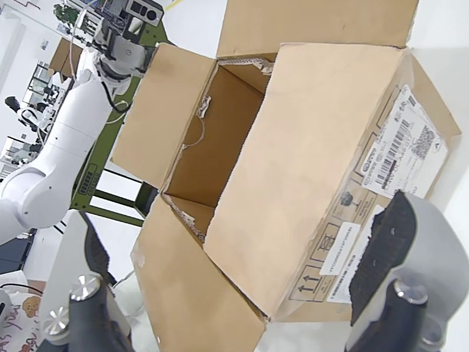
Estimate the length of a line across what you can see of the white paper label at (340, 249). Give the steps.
Physical size ≈ 5.1 cm
Opposite edges: (328, 275), (353, 223)
Size in the image = sqrt((353 - 328)^2 + (275 - 223)^2) = 58 px
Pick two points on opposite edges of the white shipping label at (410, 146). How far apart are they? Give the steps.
Physical size ≈ 8.3 cm
Opposite edges: (385, 196), (427, 115)
Size in the image = sqrt((427 - 385)^2 + (196 - 115)^2) = 91 px
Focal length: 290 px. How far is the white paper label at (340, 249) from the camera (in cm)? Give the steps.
Depth = focal length * physical size / size in the image = 290 * 5.1 / 58 = 25.5 cm
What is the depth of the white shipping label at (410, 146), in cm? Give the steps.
Depth = focal length * physical size / size in the image = 290 * 8.3 / 91 = 26.5 cm
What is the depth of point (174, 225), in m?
0.38
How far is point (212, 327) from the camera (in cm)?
26.6
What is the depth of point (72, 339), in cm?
6.8
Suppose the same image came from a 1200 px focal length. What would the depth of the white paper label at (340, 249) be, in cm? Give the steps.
Depth = focal length * physical size / size in the image = 1200 * 5.1 / 58 = 105.5 cm
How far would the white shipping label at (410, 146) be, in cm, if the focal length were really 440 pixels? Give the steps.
Depth = focal length * physical size / size in the image = 440 * 8.3 / 91 = 40.1 cm
